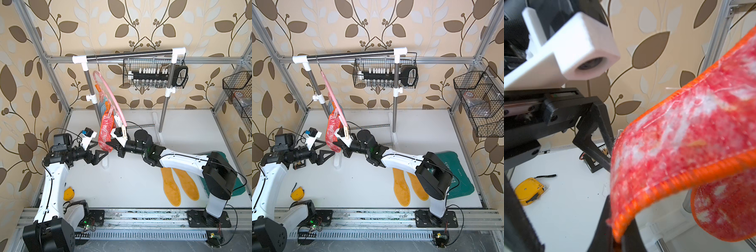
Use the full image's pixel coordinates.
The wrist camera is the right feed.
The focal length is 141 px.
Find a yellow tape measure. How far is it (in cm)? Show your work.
Location: (528, 190)
Edge pixels: (529, 177), (541, 194)
Size in pixels = √((541 − 529)² + (194 − 177)²) = 21 px
Actual size ≈ 5.5 cm
Depth = focal length × actual size / size in pixels = 141 × 5.5 / 21 = 36.9 cm
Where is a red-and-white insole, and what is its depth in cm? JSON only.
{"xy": [705, 142], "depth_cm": 5.8}
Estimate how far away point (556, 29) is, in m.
0.081
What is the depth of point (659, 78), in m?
0.542
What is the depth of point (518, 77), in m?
0.104
